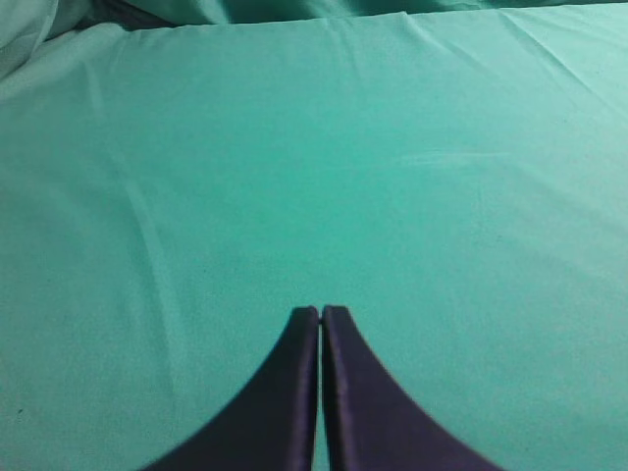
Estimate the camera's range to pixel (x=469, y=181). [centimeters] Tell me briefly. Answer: Close to 36.5 cm.
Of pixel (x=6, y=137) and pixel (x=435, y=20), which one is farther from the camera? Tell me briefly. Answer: Pixel (x=435, y=20) lies farther out.
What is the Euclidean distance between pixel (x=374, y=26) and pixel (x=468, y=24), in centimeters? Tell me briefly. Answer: Straight line: 10.9 cm.
